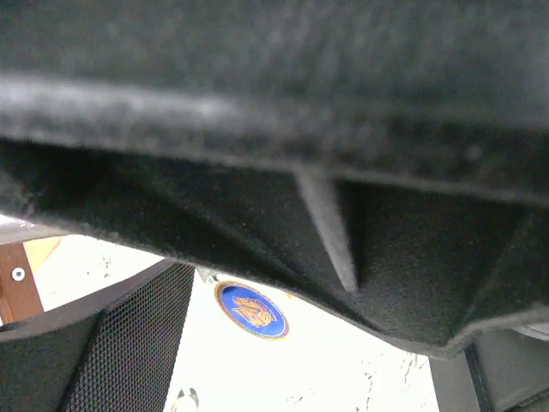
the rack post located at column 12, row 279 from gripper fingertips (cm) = 20.4
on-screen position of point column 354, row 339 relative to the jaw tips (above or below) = below
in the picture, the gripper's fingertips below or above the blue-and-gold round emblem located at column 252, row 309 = above
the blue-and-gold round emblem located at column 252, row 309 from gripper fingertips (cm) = 13.8
